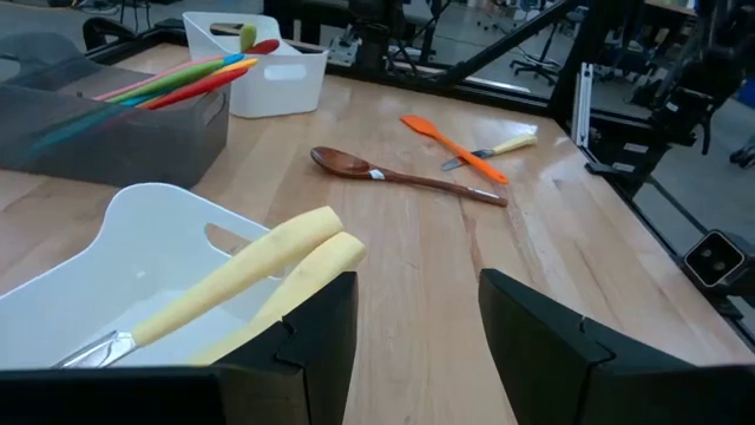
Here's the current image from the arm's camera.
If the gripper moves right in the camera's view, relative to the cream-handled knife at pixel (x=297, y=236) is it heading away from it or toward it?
away from it
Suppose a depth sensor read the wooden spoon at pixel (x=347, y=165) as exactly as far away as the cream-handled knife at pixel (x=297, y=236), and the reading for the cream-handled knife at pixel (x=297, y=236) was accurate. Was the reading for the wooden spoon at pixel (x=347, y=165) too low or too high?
too low
